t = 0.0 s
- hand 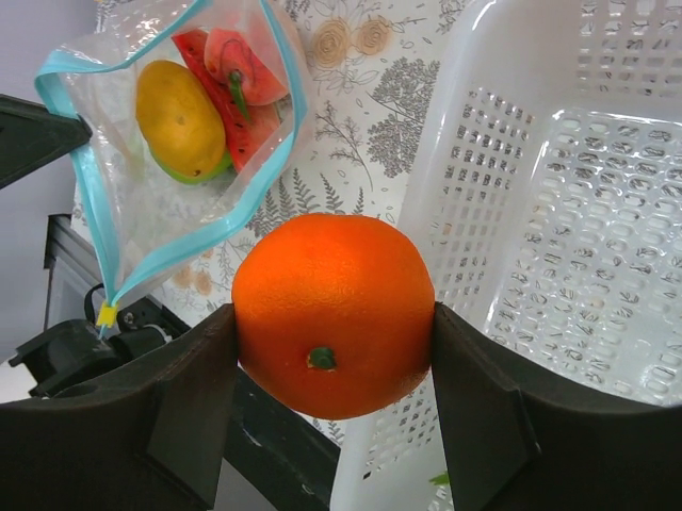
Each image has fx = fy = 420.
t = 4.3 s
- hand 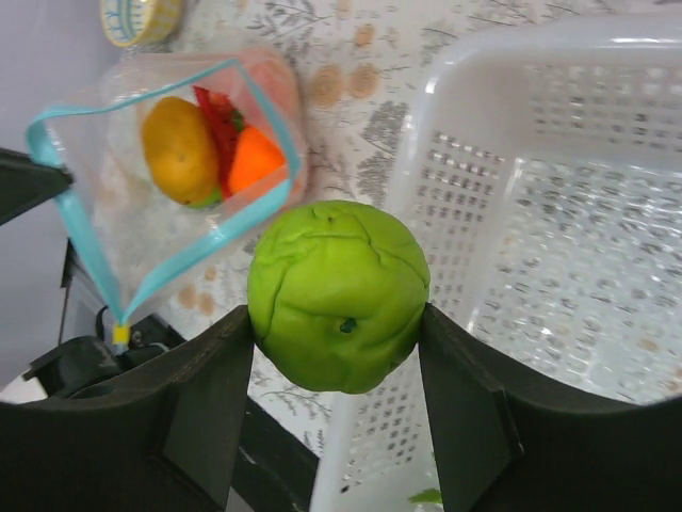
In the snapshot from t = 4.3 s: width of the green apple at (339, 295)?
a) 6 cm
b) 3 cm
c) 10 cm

a

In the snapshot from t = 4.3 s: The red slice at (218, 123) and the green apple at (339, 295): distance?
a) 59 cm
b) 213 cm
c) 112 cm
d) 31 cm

d

